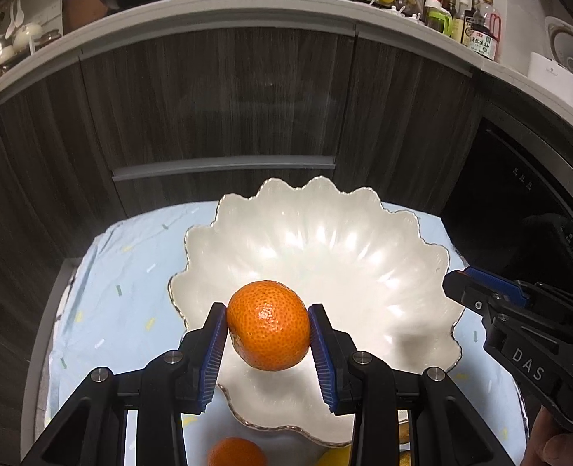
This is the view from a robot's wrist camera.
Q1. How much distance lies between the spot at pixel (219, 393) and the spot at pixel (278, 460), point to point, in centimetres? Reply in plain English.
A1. The estimated distance from the spot at pixel (278, 460) to the spot at pixel (219, 393) is 8.2 cm.

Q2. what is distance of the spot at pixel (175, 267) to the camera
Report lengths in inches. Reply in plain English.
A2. Seen from the camera, the spot at pixel (175, 267) lies at a depth of 11.0 in.

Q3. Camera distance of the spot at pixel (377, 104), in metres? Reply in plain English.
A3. The z-distance from the camera to the spot at pixel (377, 104) is 0.508 m.

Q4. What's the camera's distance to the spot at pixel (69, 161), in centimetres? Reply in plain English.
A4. The z-distance from the camera to the spot at pixel (69, 161) is 46.4 cm.

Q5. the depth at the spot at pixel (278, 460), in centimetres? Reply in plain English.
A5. Along the camera's viewing axis, the spot at pixel (278, 460) is 14.9 cm out.

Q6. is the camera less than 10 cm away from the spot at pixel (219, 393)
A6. Nope

